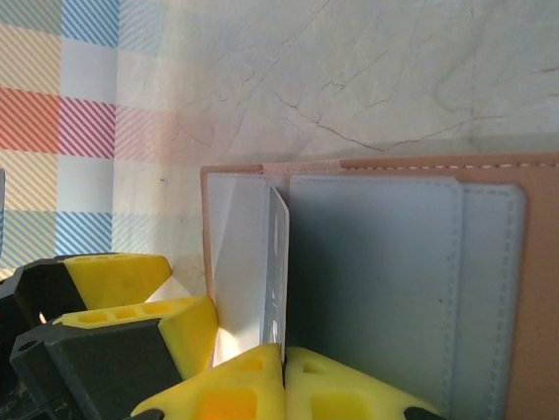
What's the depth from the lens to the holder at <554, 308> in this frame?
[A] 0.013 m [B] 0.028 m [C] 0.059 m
C
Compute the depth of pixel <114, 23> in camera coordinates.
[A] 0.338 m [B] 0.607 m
B
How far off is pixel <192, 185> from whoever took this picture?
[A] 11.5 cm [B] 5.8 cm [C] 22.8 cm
C
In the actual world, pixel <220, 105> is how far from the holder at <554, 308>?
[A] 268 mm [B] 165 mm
B
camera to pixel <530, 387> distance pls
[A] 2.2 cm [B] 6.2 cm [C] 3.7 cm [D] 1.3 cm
B
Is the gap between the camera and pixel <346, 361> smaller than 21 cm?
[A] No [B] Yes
B
